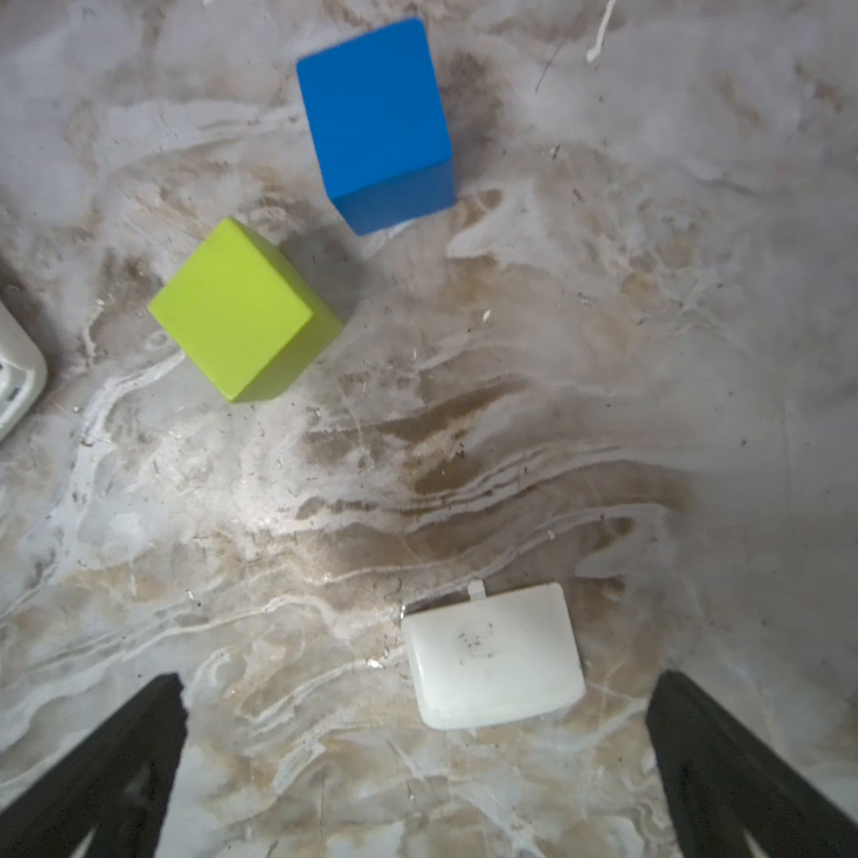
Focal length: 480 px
Question: How far left or right of the fingertips is the blue cube at column 370, row 94?
Answer: 0.9 cm to the left.

Question: How far left/right must the TCP travel to sit in line with the green cube at column 237, row 308?
Answer: 4.1 cm to the left.

Question: The green cube at column 237, row 308 relative to the end effector axis, up/down, as seen from the wrist camera?
Answer: 5.9 cm up.

Question: How far should I advance the hand so its fingertips are level with the green cube at column 237, row 308?
Answer: ~5.1 cm.

Question: Robot, how far forward along the gripper's pointing direction is the blue cube at column 370, row 94 from your fingertips?
Answer: ~6.5 cm.

